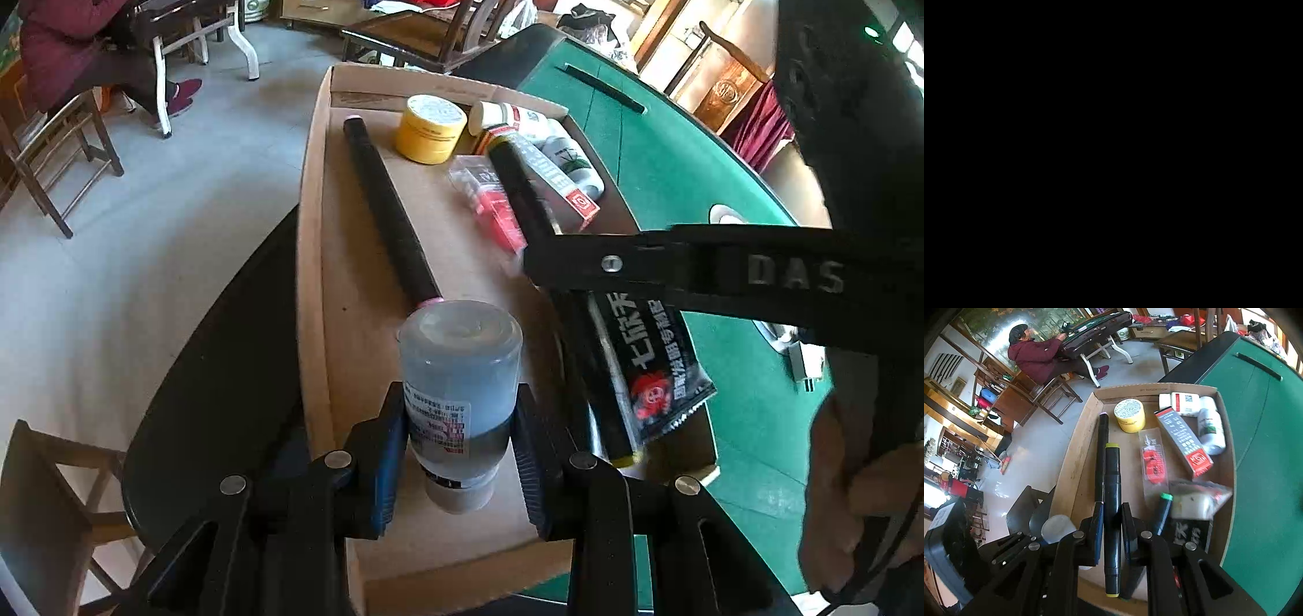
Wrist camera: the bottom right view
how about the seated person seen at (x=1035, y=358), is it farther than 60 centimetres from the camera Yes
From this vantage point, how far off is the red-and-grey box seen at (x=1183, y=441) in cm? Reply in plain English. The camera is separated from the red-and-grey box seen at (x=1183, y=441) by 14.8 centimetres.
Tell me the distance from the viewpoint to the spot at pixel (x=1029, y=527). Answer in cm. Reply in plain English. The spot at pixel (x=1029, y=527) has a depth from the camera of 24.8 centimetres.
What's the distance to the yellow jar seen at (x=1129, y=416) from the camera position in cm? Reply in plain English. The yellow jar seen at (x=1129, y=416) lies at roughly 17.6 centimetres from the camera.
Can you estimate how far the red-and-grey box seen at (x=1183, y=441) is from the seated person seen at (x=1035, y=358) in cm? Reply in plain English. distance from the seated person seen at (x=1035, y=358) to the red-and-grey box seen at (x=1183, y=441) is roughly 147.5 centimetres
